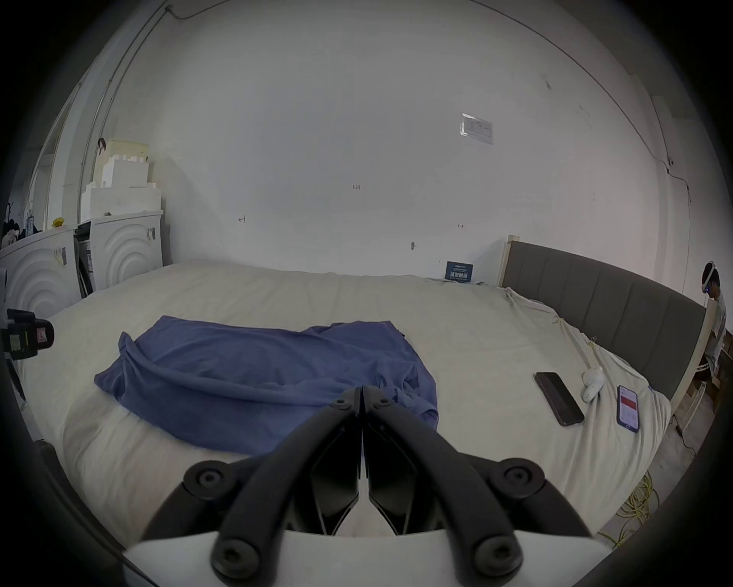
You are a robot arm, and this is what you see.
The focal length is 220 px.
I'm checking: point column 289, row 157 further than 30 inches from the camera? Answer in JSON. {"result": true}
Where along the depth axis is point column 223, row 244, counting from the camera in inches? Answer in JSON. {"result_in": 43.6}
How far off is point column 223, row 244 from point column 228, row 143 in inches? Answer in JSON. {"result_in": 24.7}
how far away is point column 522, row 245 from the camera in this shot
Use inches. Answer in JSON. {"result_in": 38.6}
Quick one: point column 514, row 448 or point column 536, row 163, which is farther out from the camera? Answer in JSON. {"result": "point column 536, row 163"}
